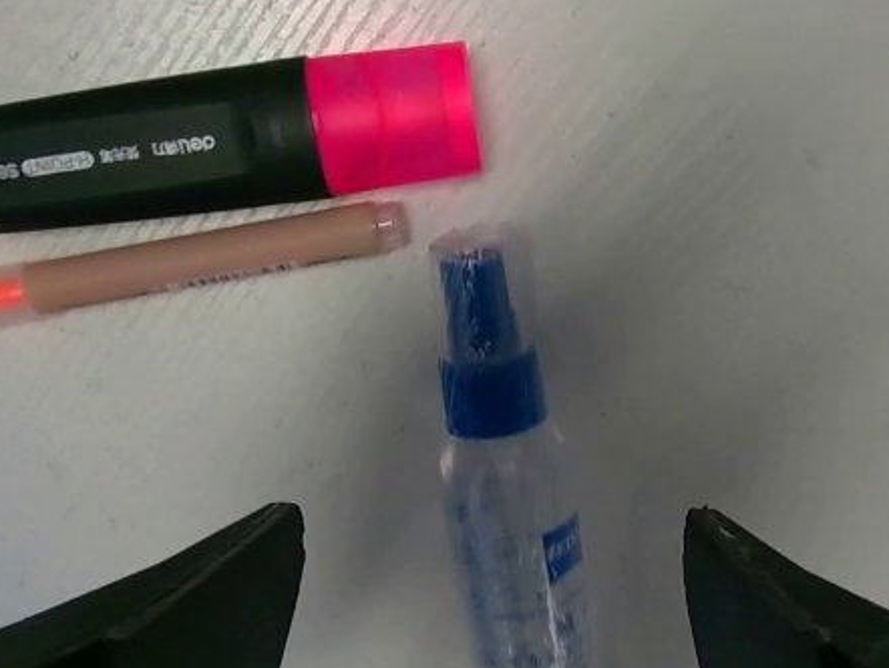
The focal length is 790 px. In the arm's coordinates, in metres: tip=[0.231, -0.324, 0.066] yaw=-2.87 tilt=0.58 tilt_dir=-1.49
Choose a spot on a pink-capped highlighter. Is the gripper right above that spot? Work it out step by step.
Pink-capped highlighter: at (212, 139)
Going straight down, the gripper lands at: (479, 474)
Error right in the picture ≈ -0.051 m
Error up in the picture ≈ 0.069 m
Picture right, in the arm's axes = (cos(yaw), sin(yaw)) = (cos(-2.87), sin(-2.87)) = (-0.963, -0.268)
Picture up, in the arm's axes = (-sin(yaw), cos(yaw)) = (0.268, -0.963)
Move = error right * picture right + error up * picture up = -0.051 * (-0.963, -0.268) + 0.069 * (0.268, -0.963) = (0.068, -0.053) m
Target = tip + move = (0.231, -0.324) + (0.068, -0.053) = (0.299, -0.377) m
Distance to move = sqrt(0.068^2 + (-0.053)^2) = 0.086 m
Lined up (within 0.02 m)? 0.086 >= 0.02, so no
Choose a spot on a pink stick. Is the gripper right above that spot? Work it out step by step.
Pink stick: at (153, 278)
Going straight down, the gripper lands at: (479, 474)
Error right in the picture ≈ -0.070 m
Error up in the picture ≈ 0.041 m
Picture right, in the arm's axes = (cos(yaw), sin(yaw)) = (cos(-2.87), sin(-2.87)) = (-0.963, -0.268)
Picture up, in the arm's axes = (-sin(yaw), cos(yaw)) = (0.268, -0.963)
Move = error right * picture right + error up * picture up = -0.070 * (-0.963, -0.268) + 0.041 * (0.268, -0.963) = (0.078, -0.021) m
Target = tip + move = (0.231, -0.324) + (0.078, -0.021) = (0.309, -0.345) m
Distance to move = sqrt(0.078^2 + (-0.021)^2) = 0.081 m
Lined up (within 0.02 m)? 0.081 >= 0.02, so no
